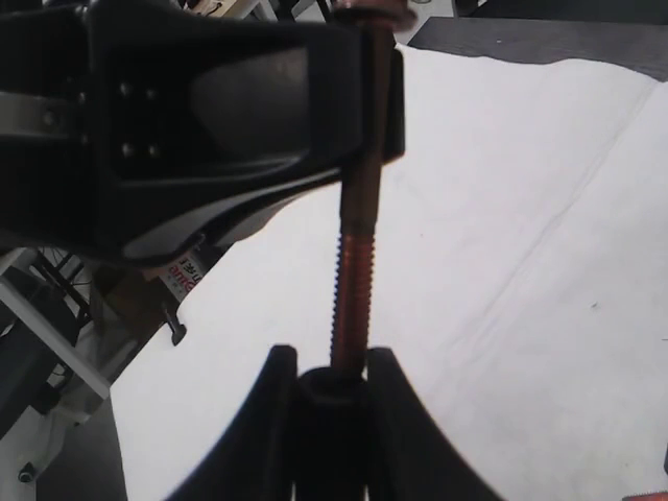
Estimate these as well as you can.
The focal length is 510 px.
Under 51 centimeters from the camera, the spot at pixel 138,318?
no
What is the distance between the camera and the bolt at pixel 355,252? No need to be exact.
10 centimeters
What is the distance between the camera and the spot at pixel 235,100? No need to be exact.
10 centimeters
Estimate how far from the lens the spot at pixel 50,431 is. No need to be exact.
77 centimeters
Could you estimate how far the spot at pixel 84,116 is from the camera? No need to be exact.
11 centimeters
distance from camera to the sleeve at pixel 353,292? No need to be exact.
10 centimeters
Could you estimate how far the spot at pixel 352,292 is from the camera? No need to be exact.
10 centimeters
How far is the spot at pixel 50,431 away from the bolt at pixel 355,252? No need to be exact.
85 centimeters
